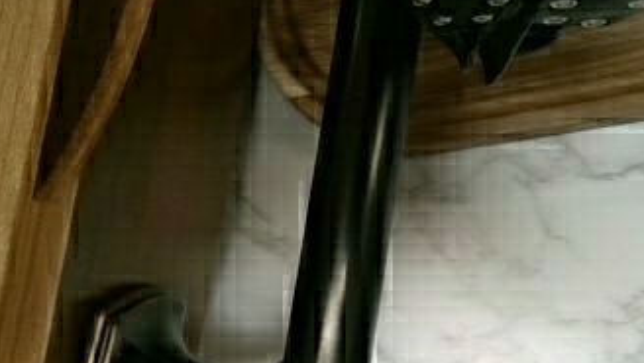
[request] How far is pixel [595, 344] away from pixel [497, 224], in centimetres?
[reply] About 5.5cm, straight-line.
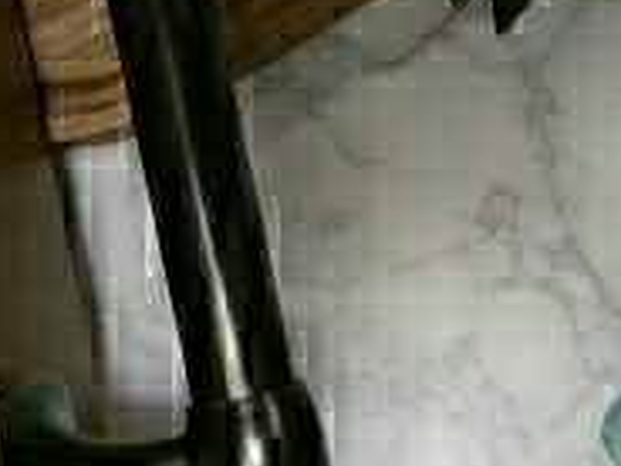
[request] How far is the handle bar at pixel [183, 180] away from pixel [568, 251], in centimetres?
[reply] About 11.9cm, straight-line.
